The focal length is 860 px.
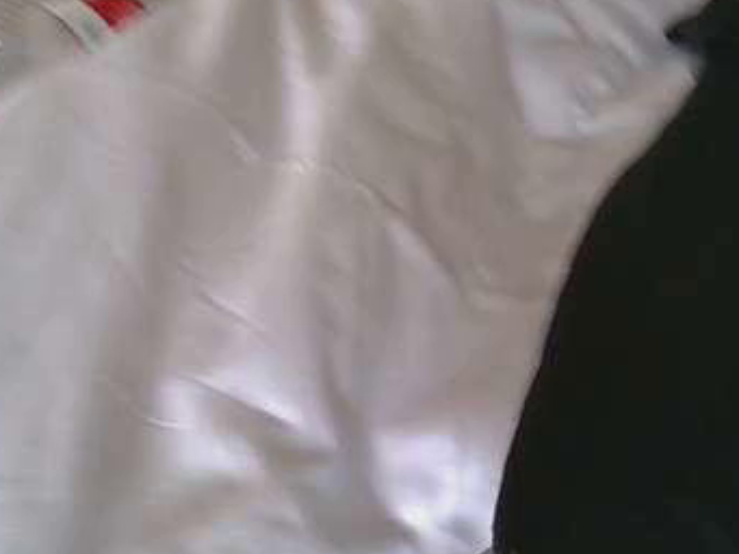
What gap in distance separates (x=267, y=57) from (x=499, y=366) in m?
0.169

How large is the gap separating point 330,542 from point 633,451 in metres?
0.107

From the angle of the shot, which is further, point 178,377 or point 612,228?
point 612,228

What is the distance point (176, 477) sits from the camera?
0.791 feet

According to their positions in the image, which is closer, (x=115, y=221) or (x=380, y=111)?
(x=115, y=221)

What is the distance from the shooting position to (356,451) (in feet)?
0.894

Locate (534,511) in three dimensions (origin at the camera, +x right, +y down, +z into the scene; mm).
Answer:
(53, 75, 264)

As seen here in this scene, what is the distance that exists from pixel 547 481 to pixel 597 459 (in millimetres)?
19

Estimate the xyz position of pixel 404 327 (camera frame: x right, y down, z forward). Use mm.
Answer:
(13, 19, 310)

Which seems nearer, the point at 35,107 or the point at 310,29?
the point at 35,107

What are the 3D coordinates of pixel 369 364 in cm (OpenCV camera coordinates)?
(0.0, 3.0, 29.3)

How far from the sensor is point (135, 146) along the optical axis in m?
0.319

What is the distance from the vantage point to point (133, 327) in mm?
266

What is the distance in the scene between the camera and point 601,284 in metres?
0.340

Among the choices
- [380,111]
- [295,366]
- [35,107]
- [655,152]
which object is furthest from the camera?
[655,152]

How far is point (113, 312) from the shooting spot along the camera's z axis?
0.267 m

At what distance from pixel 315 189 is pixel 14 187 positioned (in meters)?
0.101

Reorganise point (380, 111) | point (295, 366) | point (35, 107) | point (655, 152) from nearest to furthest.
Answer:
1. point (295, 366)
2. point (35, 107)
3. point (380, 111)
4. point (655, 152)

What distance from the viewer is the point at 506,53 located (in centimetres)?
43.9

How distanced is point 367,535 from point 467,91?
22.5 centimetres

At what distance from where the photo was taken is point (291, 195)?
1.062 ft

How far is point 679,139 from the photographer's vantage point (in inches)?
16.52

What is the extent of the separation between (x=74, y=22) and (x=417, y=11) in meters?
0.262
